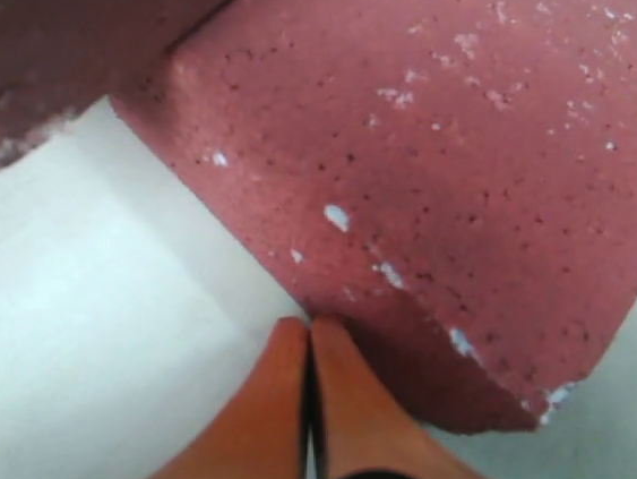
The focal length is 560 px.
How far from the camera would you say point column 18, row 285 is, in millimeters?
125 millimeters
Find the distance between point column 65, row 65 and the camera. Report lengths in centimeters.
7.9 centimeters
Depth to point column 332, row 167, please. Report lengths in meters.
0.100 meters
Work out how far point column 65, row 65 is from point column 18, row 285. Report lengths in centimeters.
6.6 centimeters
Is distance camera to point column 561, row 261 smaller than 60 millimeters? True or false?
False
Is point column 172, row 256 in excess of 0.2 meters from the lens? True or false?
False
